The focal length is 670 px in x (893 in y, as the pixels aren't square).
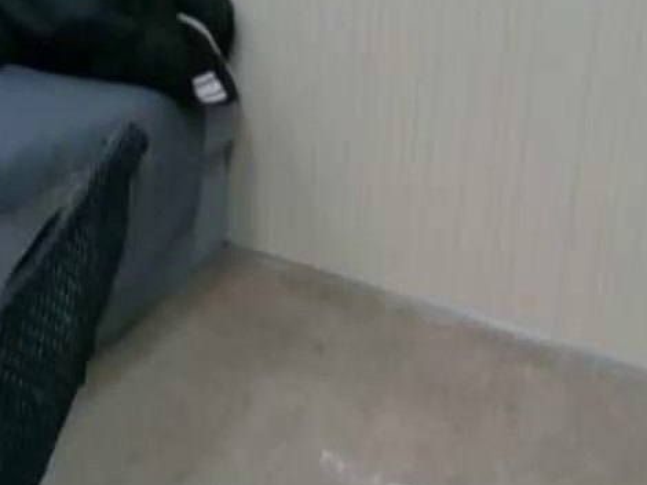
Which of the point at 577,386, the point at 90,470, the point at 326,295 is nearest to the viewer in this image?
the point at 90,470

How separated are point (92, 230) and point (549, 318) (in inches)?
45.34

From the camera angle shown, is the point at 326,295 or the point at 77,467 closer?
the point at 77,467

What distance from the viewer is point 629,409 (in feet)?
3.359

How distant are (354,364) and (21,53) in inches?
25.90

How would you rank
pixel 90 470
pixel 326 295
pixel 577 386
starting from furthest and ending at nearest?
pixel 326 295 > pixel 577 386 > pixel 90 470

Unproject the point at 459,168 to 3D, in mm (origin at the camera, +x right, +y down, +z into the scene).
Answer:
(241, -96, 1171)

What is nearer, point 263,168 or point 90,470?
point 90,470

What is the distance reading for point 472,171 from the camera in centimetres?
116.2

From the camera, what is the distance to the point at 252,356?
3.597 feet

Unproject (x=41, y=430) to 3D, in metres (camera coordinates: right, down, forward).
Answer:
(-0.036, 0.018, 0.092)

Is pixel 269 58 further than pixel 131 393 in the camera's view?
Yes

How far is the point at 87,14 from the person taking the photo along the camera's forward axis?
1097 mm

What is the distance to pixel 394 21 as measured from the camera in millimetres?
1157

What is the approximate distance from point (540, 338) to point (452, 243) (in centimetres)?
19.9

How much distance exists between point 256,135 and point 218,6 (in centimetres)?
19.7

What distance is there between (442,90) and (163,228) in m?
0.495

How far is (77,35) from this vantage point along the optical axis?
1.099 metres

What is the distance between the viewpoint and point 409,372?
1.081 m

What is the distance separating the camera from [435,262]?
123.0 centimetres

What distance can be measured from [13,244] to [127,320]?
42.52 inches

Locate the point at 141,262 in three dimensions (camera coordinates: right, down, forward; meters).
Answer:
(-0.274, 0.022, 1.068)

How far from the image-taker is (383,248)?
49.84 inches
